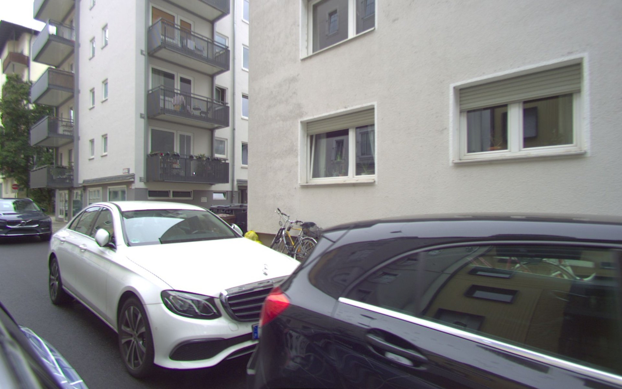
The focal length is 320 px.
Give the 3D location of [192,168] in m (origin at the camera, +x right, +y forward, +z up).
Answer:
(-5.71, 16.20, 1.20)

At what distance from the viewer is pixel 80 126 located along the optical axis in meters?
19.4

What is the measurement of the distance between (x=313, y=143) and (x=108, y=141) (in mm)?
13144

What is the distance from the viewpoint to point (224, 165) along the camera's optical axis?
622 inches

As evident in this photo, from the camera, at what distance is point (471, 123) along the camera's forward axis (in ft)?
17.3

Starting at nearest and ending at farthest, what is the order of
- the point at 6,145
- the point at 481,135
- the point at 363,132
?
the point at 481,135, the point at 363,132, the point at 6,145

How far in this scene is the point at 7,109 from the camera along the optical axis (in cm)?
2967

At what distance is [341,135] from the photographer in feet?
33.7

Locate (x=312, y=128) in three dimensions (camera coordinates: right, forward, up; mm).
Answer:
(141, 7420, 1457)

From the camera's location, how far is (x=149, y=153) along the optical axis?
47.9 ft

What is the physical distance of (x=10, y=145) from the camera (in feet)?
96.0

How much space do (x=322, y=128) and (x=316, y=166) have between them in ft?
3.26

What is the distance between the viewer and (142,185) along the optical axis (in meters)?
14.3

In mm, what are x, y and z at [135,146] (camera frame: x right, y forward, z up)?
(-7453, 14101, 2011)

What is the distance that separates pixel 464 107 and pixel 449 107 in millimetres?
246

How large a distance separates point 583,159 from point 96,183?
1904cm

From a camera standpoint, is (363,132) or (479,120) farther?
(363,132)

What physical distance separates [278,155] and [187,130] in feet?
32.3

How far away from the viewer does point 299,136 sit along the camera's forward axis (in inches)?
292

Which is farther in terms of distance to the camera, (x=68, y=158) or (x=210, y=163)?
(x=68, y=158)

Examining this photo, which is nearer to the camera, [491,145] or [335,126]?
[491,145]

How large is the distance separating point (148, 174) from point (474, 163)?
13083 mm

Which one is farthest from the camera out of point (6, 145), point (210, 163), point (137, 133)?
point (6, 145)
